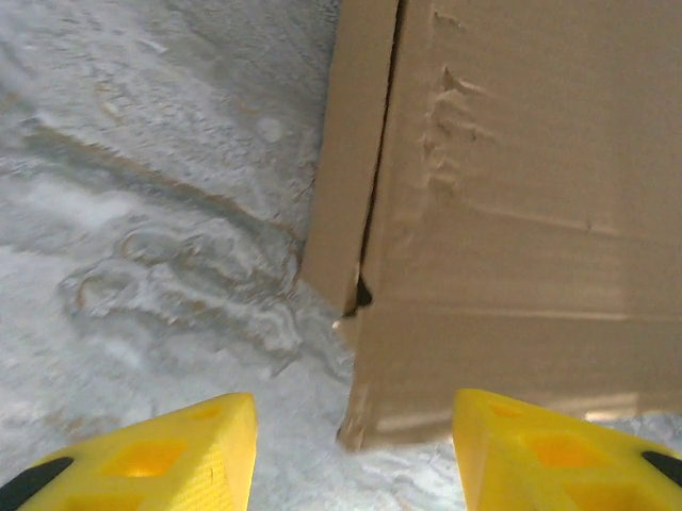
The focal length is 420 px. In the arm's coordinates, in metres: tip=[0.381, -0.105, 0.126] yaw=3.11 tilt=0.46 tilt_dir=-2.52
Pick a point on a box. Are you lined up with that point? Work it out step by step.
Box: at (496, 236)
Going straight down, the gripper lands at: (265, 292)
Gap right in the image: about 0.074 m
Gap up in the image: about 0.031 m
Image right, in the arm's axes = (cos(yaw), sin(yaw)) = (cos(3.11), sin(3.11)) = (-1.000, 0.032)
Image up, in the arm's axes = (-sin(yaw), cos(yaw)) = (-0.032, -1.000)
Move = gap right * image right + gap up * image up = 0.074 * (-1.000, 0.032) + 0.031 * (-0.032, -1.000) = (-0.075, -0.029) m
Goal = tip + move = (0.381, -0.105) + (-0.075, -0.029) = (0.306, -0.134) m
Length of the move = sqrt((-0.075)^2 + (-0.029)^2) = 0.080 m
Lined up (within 0.02 m)? 0.080 >= 0.02, so no
